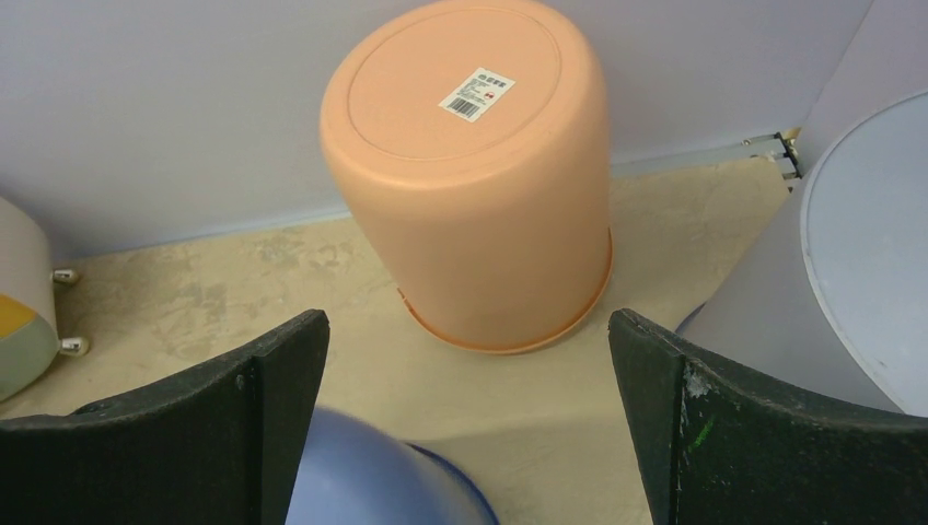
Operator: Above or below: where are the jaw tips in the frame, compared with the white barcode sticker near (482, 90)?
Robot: below
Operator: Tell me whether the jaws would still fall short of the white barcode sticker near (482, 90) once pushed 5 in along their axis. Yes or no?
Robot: yes
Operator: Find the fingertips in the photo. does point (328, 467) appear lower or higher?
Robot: lower
